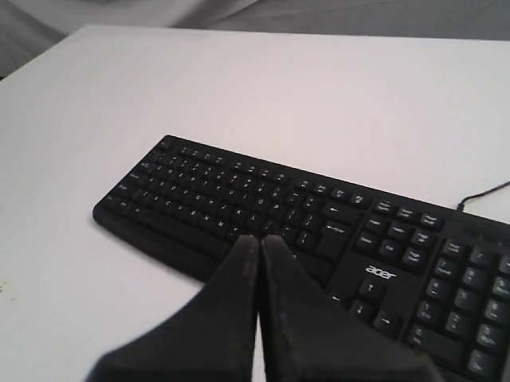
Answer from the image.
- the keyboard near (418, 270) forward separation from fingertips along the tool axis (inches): 6.0
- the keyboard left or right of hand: right
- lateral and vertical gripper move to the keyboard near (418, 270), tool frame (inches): right by 4.9 / down by 3.8
